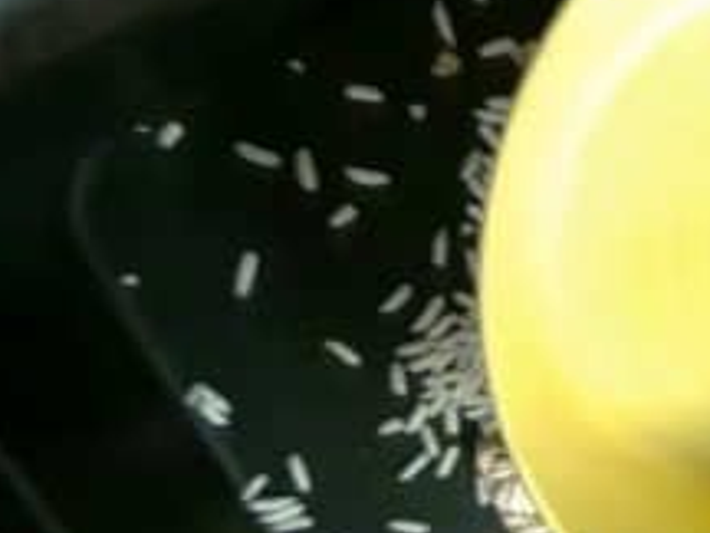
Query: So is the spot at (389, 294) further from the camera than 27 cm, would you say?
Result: no
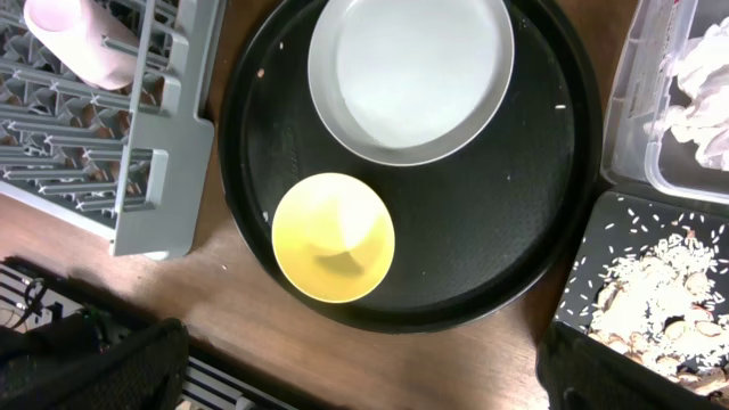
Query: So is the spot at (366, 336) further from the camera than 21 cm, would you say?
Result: yes
